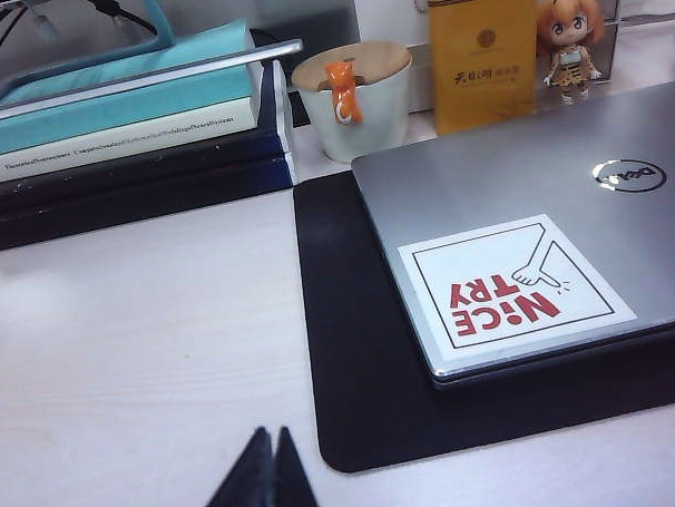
Tell me the along-axis distance from the gripper's tips to the silver laptop located at (519, 240). Reply in plain English.
Estimated 18.6 cm.
need to line the fingers up with the silver laptop located at (519, 240), which way, left or right? Reply in plain English.
The silver laptop located at (519, 240)? right.
